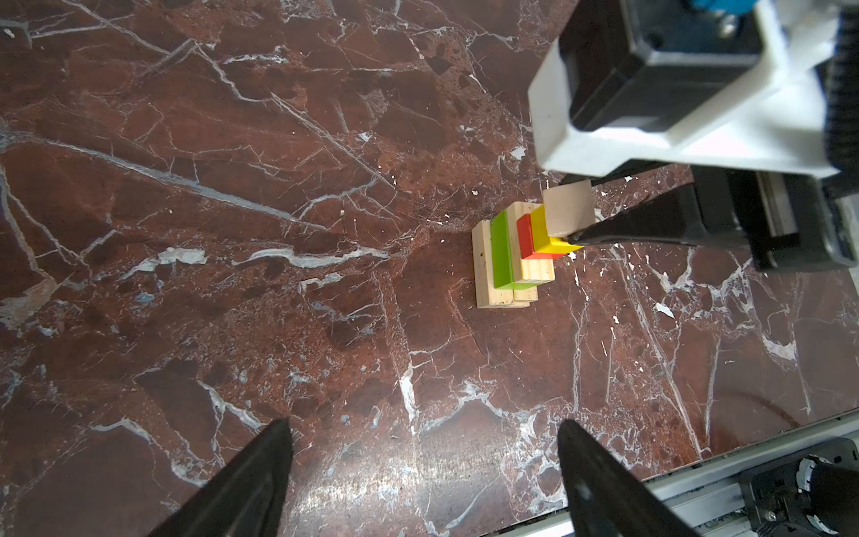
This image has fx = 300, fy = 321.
**Question:** How far across, left or right, is the pale wedge at (568,209) from the jaws?
**Answer:** Right 0.091 m.

**Question:** Going by the picture from the wrist, should the gripper shift up or shift down to point at the pale wedge at (568,209)?
**Answer:** Up.

**Question:** how far forward along the gripper's pointing direction is the pale wedge at (568,209) relative to the finger tips
**Answer:** 0.121 m.

